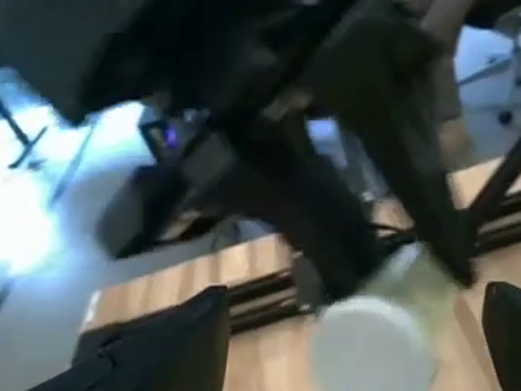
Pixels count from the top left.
Input: How far is the white cap at (371,347) from the end effector fingertips?
Output: 1.0 centimeters
